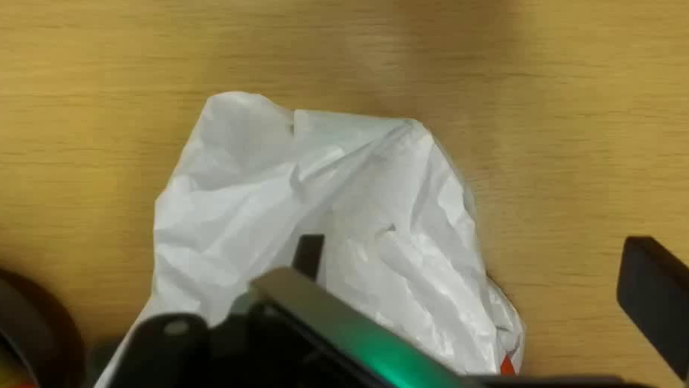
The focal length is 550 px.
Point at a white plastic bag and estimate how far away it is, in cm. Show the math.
Position in the image: (287, 172)
Endpoints: (156, 202), (478, 252)
Size in the image = √((478 − 156)² + (252 − 202)²) = 326 px
Real size ≈ 14.8 cm
Distance from the camera = focal length × real size ÷ size in the image = 550 × 14.8 ÷ 326 = 25.0 cm
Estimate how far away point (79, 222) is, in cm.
31.5
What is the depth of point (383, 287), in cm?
25.6
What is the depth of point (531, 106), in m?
0.309
